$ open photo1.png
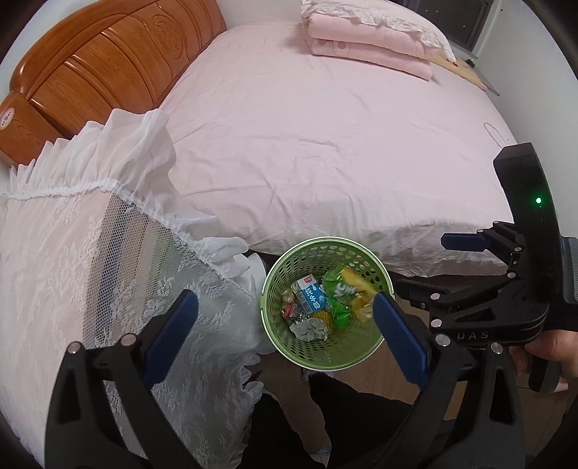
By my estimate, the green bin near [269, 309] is 17 inches from the camera.
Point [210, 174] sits 21 inches from the camera.
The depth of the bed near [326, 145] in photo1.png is 22 inches.
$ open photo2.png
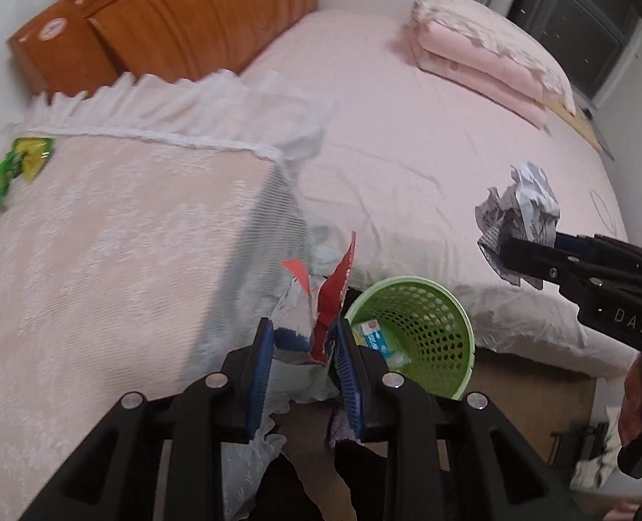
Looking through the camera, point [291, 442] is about 32 inches away.
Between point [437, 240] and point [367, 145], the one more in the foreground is point [437, 240].
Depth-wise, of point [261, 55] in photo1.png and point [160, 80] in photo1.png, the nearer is point [160, 80] in photo1.png.
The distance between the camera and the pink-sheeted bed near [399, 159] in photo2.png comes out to 25 inches.
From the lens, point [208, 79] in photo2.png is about 9 inches away.
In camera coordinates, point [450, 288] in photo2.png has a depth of 22 inches.
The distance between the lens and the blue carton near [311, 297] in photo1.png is 24 inches.
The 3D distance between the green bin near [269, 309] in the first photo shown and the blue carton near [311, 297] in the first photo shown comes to 8 inches.
